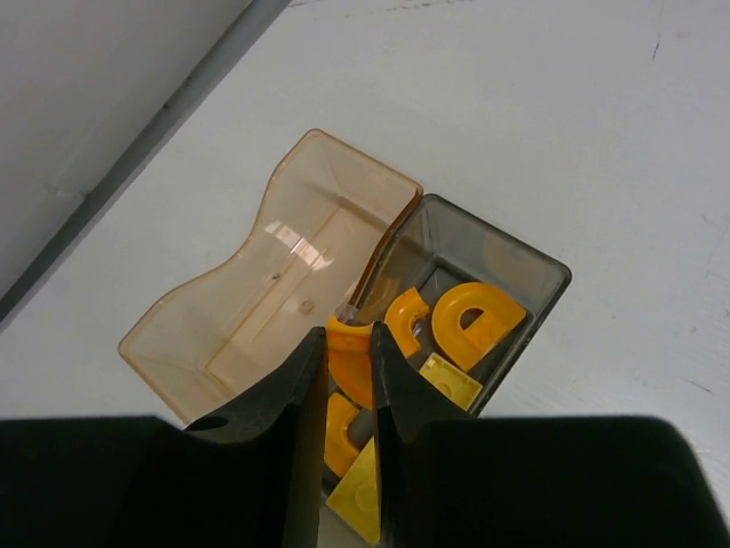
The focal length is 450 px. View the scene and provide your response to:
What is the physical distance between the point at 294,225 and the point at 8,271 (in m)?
0.297

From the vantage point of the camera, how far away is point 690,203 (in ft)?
0.870

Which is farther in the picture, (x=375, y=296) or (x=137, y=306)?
(x=137, y=306)

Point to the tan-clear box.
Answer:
(286,287)

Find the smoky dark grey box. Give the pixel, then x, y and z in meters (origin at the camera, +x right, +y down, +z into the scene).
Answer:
[546,275], at (0.083, -0.001, 0.209)

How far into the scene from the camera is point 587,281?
0.850ft

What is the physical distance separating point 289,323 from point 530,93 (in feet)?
0.759

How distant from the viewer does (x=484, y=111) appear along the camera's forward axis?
318mm

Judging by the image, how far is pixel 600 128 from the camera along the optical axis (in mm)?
296

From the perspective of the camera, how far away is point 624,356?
0.240m

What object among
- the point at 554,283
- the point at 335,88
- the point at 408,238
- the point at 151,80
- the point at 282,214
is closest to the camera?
the point at 554,283

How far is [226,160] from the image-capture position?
1.132 feet

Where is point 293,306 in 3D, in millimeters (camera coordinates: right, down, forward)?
(-47, 19, 288)

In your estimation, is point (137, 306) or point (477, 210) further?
point (137, 306)

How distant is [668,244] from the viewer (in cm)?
25.8

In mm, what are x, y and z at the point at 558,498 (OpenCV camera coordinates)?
(13, 15, 30)

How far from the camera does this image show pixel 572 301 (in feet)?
0.841

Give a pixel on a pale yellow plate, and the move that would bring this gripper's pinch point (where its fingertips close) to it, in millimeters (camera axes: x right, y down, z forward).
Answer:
(447, 380), offset (48, 36, 90)

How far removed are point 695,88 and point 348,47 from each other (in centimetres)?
25.1
